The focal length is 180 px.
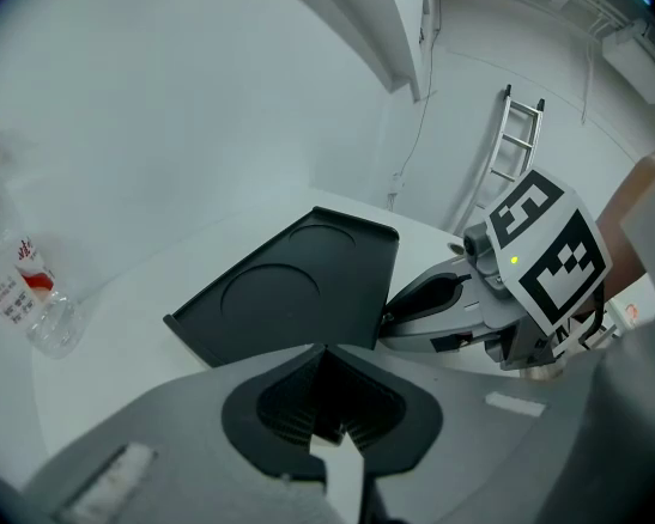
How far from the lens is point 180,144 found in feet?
0.690

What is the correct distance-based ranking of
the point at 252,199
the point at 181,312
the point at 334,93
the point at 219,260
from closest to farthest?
1. the point at 181,312
2. the point at 219,260
3. the point at 252,199
4. the point at 334,93

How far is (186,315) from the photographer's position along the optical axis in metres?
0.110

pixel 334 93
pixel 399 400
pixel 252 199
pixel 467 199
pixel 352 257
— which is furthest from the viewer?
pixel 467 199

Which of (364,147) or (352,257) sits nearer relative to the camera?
(352,257)

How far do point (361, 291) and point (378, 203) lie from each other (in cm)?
169.4

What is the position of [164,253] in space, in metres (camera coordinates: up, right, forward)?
(0.015, -0.288, 0.253)

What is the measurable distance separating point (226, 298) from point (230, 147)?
32.9 cm

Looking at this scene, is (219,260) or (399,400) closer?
(399,400)

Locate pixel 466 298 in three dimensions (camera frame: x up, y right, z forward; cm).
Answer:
(-2.9, 10.9, 12.2)

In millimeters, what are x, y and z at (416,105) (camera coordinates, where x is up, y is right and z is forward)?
(1422, 823, 1251)

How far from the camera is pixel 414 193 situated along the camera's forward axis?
173.0cm

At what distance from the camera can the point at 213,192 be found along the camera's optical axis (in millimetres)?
312

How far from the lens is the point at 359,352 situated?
9.7 centimetres

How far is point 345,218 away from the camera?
258 millimetres

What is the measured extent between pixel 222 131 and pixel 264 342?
37.1 cm

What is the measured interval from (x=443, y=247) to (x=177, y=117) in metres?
0.595

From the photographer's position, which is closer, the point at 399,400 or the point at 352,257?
the point at 399,400

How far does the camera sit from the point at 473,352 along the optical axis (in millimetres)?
192

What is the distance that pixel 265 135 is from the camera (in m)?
0.358

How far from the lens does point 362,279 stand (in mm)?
176

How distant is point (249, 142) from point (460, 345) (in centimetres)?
48.1

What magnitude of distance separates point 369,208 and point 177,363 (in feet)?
1.779
